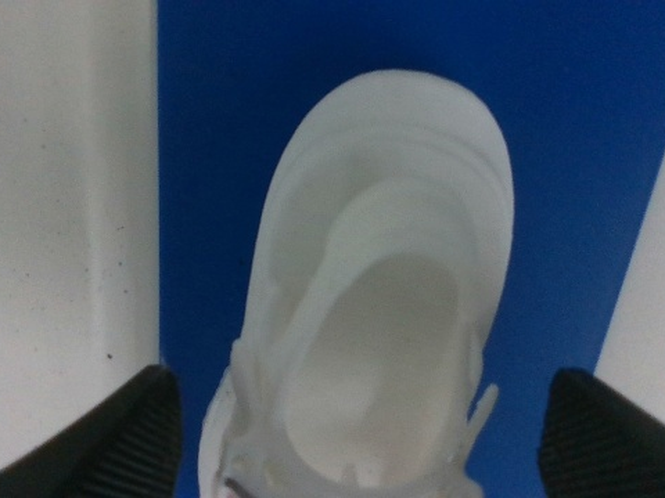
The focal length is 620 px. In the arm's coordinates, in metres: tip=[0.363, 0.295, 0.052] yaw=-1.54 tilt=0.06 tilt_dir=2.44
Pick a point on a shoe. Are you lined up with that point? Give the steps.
Shoe: pixel (367, 278)
Going straight down, the gripper lands at: (354, 365)
Error right in the picture: about 0.003 m
Error up in the picture: about 0.020 m
Picture right, in the arm's axes = (cos(yaw), sin(yaw)) = (cos(-1.54), sin(-1.54)) = (0.031, -1.000)
Picture up, in the arm's axes = (-sin(yaw), cos(yaw)) = (1.000, 0.031)
Move = error right * picture right + error up * picture up = 0.003 * (0.031, -1.000) + 0.020 * (1.000, 0.031) = (0.020, -0.002) m
Target = tip + move = (0.363, 0.295) + (0.020, -0.002) = (0.383, 0.293) m
Distance to move = sqrt(0.020^2 + (-0.002)^2) = 0.02010 m
Lined up (within 0.02 m)? 0.02010 >= 0.02, so no
